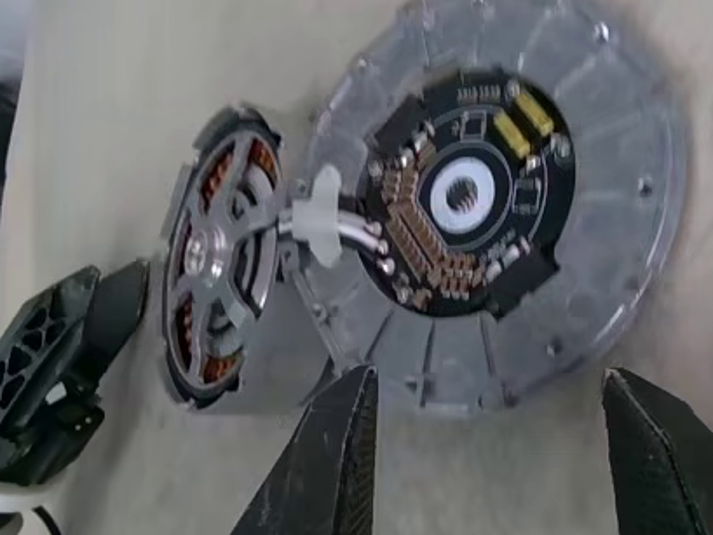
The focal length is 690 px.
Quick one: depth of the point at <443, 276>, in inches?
5.1 inches
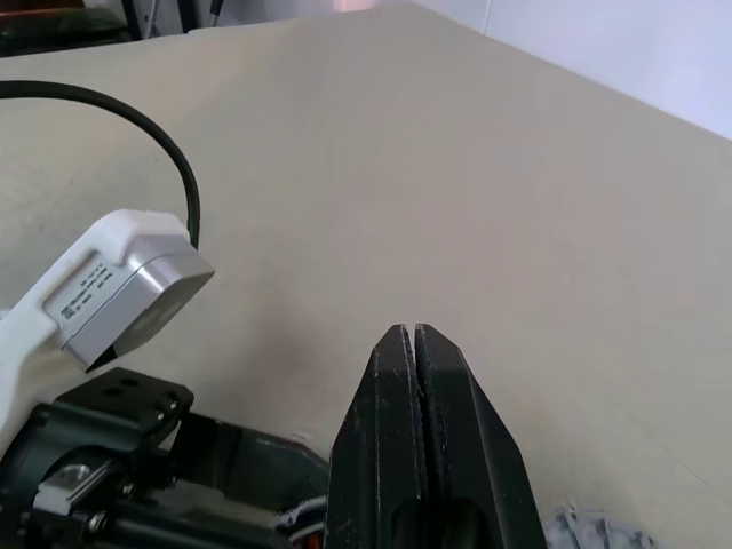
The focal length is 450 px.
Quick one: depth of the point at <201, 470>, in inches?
6.2 inches
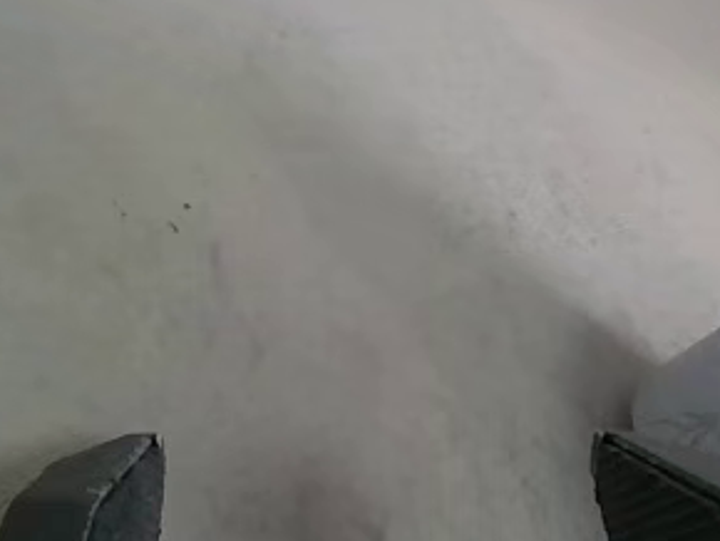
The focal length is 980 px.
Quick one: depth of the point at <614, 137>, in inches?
11.5 inches
